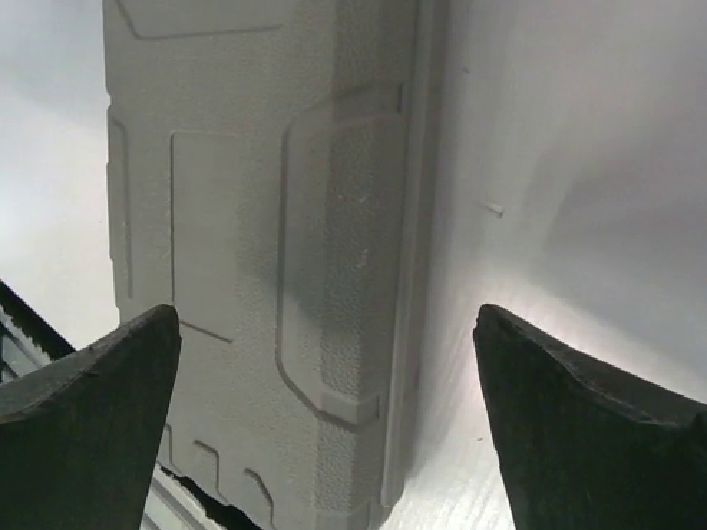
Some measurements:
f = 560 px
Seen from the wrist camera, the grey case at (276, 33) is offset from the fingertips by 1.3 cm left.
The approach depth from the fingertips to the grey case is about 5.8 cm.
